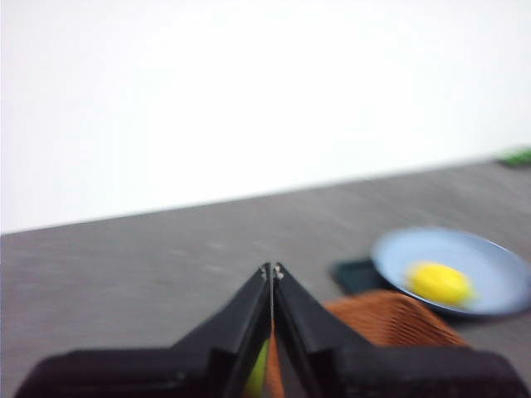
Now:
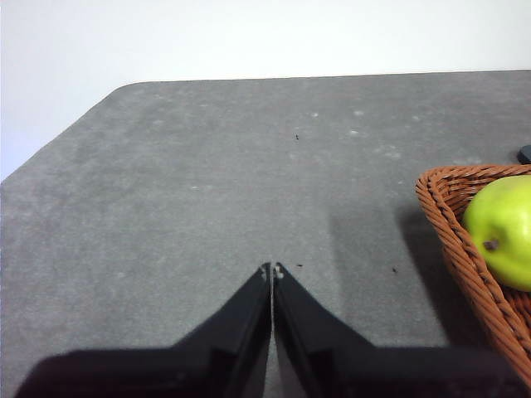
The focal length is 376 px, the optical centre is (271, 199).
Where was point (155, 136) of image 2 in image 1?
[21, 305]
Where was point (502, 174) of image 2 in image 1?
hidden
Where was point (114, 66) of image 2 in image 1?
out of view
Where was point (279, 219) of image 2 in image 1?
hidden
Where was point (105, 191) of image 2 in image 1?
out of view
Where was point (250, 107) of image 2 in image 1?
[117, 252]
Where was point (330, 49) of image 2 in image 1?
[186, 184]
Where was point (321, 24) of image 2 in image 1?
[174, 167]
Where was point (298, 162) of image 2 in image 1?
[165, 310]
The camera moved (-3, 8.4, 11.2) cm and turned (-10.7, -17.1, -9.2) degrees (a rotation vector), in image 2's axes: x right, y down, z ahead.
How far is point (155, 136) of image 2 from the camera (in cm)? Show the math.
Same point in image 1: (21, 305)
Lens distortion: small
With the camera's turn undone = (21, 305) rotated by (10.7, 17.1, 9.2) degrees = (157, 197)
Shift in y = 197 − 136 = 61 px
Pixels from centre = 197 − 199 = -2 px
Depth = (focal length × move down − pixels from centre × move ahead) ÷ shift = (376 × 8.4 − (-2) × 11.2) ÷ 61 = (3158.4 − (-22.4)) ÷ 61 = 3180.8 ÷ 61 = 52.1 cm
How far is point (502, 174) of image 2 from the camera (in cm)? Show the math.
Same point in image 1: hidden, so can't triangulate
Depth by eye ≈ 28.7 cm
